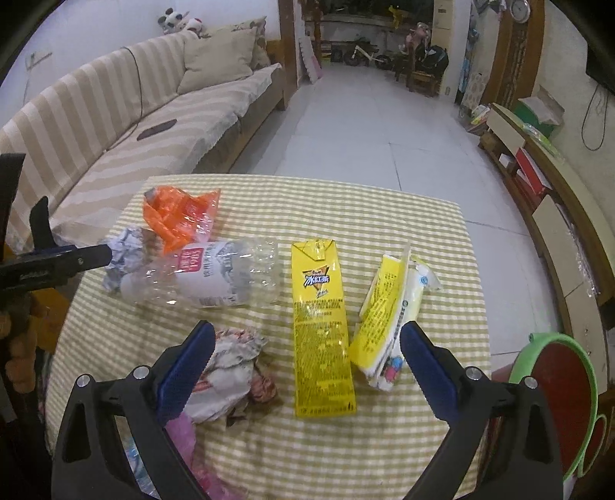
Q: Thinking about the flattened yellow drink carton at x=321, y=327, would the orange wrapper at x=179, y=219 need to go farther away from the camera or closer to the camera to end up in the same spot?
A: closer
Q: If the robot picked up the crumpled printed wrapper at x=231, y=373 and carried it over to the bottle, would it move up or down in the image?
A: up
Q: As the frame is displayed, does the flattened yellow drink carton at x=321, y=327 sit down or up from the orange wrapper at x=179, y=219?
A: down
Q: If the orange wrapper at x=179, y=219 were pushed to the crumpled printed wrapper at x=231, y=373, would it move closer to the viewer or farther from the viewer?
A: closer
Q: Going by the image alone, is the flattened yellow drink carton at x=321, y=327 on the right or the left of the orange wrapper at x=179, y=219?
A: right
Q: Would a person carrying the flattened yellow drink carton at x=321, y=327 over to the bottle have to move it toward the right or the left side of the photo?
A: left
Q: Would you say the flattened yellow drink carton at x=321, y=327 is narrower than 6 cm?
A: yes
